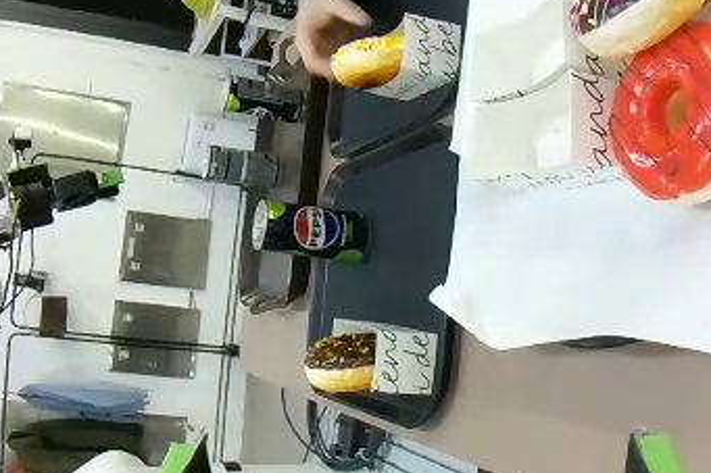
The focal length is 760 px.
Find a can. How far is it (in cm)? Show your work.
Location: (324, 232)
Edges: (252, 223), (366, 238)
Size in the image = √((366 − 252)² + (238 − 223)²) = 115 px
Actual size ≈ 11.8 cm
Distance = focal length × actual size / size in the image = 760 × 11.8 / 115 = 78.0 cm
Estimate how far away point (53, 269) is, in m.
3.366
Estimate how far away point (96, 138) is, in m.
3.476
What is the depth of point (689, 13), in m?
0.338
